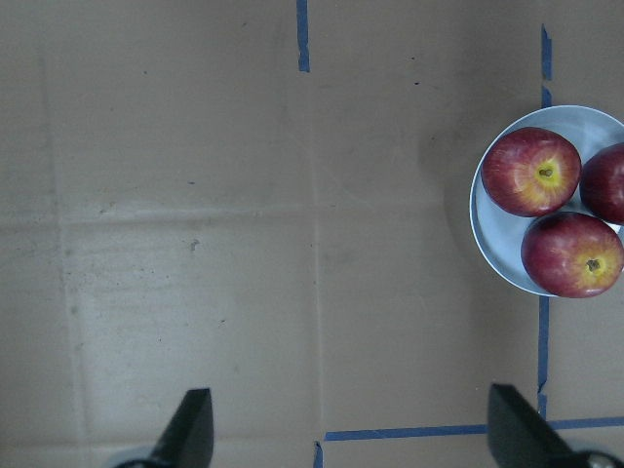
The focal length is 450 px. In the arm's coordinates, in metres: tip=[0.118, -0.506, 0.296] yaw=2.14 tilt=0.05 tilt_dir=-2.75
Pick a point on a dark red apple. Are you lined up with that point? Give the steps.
Dark red apple: at (603, 171)
Spot straight below the gripper: (324, 280)
Error right in the image ≈ 0.246 m
Error up in the image ≈ 0.099 m
Image right, in the arm's axes = (cos(yaw), sin(yaw)) = (cos(2.14), sin(2.14)) = (-0.539, 0.842)
Image up, in the arm's axes = (-sin(yaw), cos(yaw)) = (-0.842, -0.539)
Move = error right × image right + error up × image up = 0.246 × (-0.539, 0.842) + 0.099 × (-0.842, -0.539) = (-0.216, 0.154) m
Target = tip + move = (0.118, -0.506) + (-0.216, 0.154) = (-0.098, -0.352) m
Length of the move = √((-0.216)² + 0.154²) = 0.265 m
Lined up (within 0.02 m)? 0.265 ≥ 0.02, so no
